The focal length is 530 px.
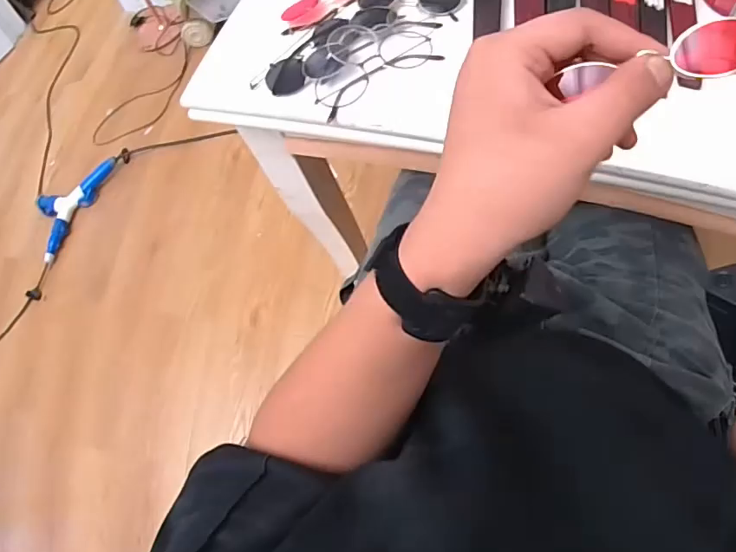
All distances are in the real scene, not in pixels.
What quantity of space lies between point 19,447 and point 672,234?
152.7cm

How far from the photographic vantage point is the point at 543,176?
0.696 ft

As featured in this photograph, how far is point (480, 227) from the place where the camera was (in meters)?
0.23

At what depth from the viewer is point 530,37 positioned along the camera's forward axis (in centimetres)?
21.1

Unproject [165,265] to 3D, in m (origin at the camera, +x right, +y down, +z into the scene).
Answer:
(-0.513, -0.032, 1.274)

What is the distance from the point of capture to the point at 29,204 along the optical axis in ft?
4.47

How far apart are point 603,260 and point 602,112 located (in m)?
0.35

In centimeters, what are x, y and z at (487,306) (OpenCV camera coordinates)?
(6.4, 1.6, 28.2)

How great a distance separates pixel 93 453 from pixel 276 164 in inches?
35.37

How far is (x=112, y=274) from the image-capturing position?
1.27 meters

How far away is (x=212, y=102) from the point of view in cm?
54.1

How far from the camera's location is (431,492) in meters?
0.27

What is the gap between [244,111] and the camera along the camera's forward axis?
0.53m

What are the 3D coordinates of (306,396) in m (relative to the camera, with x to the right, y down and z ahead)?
(-0.041, 0.074, 0.329)

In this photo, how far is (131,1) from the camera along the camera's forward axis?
5.195 ft
